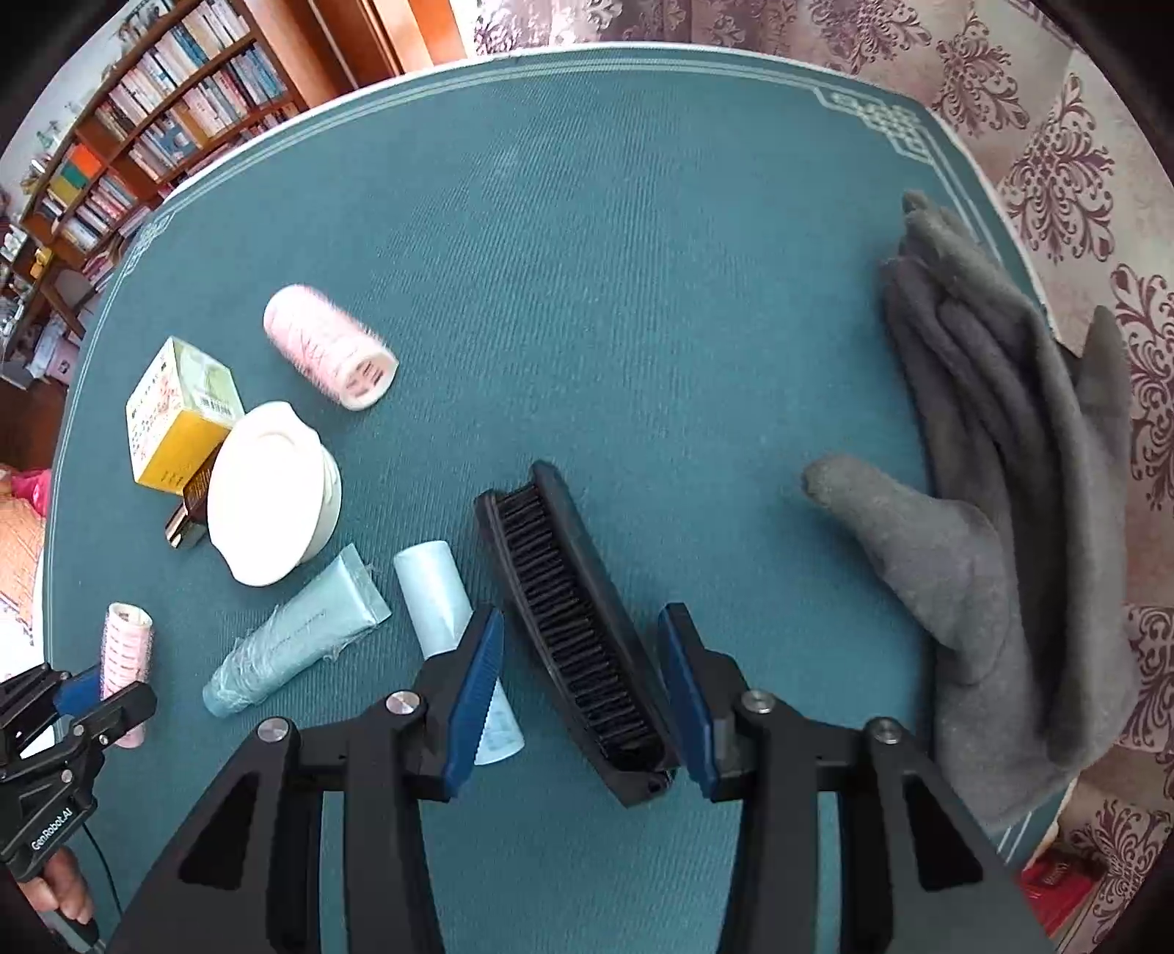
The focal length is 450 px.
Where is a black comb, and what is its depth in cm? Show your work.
Pixel: (569, 624)
Opposite edges: (537, 657), (627, 613)
Apparent size = sqrt((627 - 537)^2 + (657 - 613)^2) = 100 px
True size: about 2.7 cm
Depth = focal length * true size / apparent size = 450 * 2.7 / 100 = 12.2 cm
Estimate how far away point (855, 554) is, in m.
0.13
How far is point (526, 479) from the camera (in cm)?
14.4
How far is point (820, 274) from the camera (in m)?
0.14
